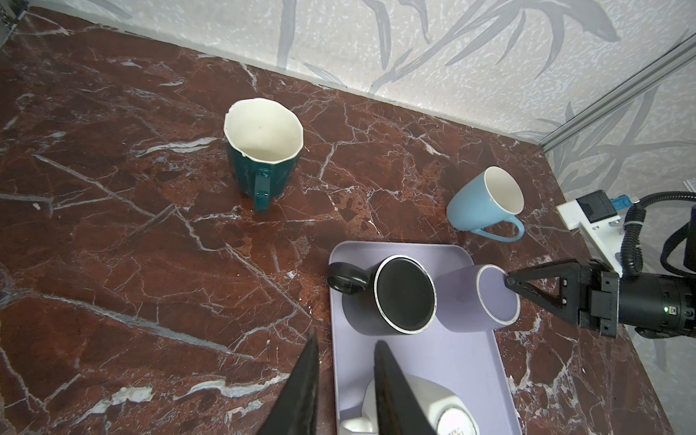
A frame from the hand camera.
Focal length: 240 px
- the teal handle located at (262,185) side-to-side offset relative to the gripper: left by 8.9 centimeters
- the teal handle located at (262,185) ahead of fingertips along the approach axis: 18.2 centimeters
- lateral move to align with the light blue mug: right by 22.6 centimeters
- TCP to the light blue mug along tool axis: 29.1 centimeters
